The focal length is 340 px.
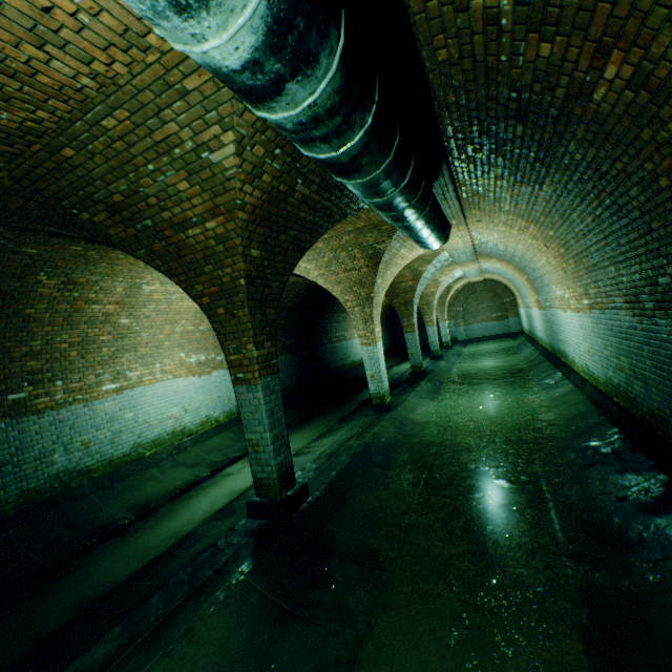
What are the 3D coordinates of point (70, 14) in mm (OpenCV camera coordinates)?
(-1542, -1872, 1954)

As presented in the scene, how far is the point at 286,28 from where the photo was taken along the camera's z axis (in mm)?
1288

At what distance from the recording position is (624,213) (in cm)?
368

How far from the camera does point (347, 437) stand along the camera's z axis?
7.42 m

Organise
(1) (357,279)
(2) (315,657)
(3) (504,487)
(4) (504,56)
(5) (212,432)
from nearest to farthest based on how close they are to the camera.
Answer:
(4) (504,56) < (2) (315,657) < (3) (504,487) < (1) (357,279) < (5) (212,432)

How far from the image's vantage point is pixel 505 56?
2.61 meters

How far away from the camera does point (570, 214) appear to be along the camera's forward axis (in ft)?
16.3

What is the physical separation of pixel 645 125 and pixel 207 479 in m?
8.88

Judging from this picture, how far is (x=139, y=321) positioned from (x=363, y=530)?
6820 millimetres

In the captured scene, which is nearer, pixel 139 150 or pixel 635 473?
pixel 139 150

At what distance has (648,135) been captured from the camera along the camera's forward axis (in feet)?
8.48

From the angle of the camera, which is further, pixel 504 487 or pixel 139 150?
pixel 504 487

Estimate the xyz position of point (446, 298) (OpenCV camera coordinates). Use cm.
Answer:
(727, -245, 2206)

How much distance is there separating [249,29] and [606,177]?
388 centimetres

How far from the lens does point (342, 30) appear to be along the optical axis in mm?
1531

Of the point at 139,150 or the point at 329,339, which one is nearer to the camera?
the point at 139,150

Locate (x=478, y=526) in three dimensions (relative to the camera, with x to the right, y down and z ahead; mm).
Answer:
(1826, 2446, 4312)

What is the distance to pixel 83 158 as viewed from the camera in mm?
3131

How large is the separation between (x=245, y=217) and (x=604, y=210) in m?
4.23

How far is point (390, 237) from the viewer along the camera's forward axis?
7379mm

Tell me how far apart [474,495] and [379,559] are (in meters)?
2.00

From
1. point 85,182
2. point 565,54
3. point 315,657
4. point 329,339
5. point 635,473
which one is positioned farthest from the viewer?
point 329,339

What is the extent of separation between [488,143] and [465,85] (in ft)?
3.99
